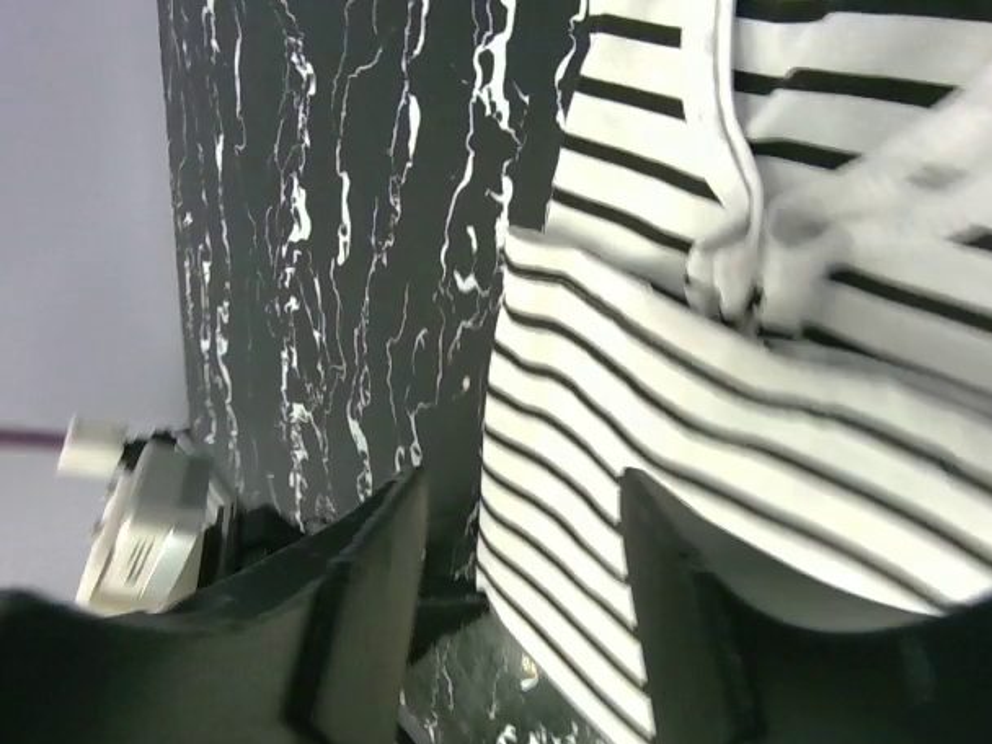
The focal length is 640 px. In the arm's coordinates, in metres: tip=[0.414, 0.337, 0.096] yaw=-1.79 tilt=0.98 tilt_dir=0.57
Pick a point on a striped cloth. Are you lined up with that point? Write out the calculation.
Striped cloth: pixel (850, 441)
Going straight down, the gripper lands at: (717, 412)
Gap right in the picture ≈ 0.039 m
Gap up in the picture ≈ -0.002 m
Picture right, in the arm's axes = (cos(yaw), sin(yaw)) = (cos(-1.79), sin(-1.79)) = (-0.217, -0.976)
Picture up, in the arm's axes = (-sin(yaw), cos(yaw)) = (0.976, -0.217)
Move = gap right · picture right + gap up · picture up = 0.039 · (-0.217, -0.976) + (-0.002) · (0.976, -0.217) = (-0.010, -0.038) m
Target = tip + move = (0.414, 0.337) + (-0.010, -0.038) = (0.404, 0.299) m
Distance to move = √((-0.010)² + (-0.038)²) = 0.039 m
Lined up (within 0.02 m)? 0.039 ≥ 0.02, so no
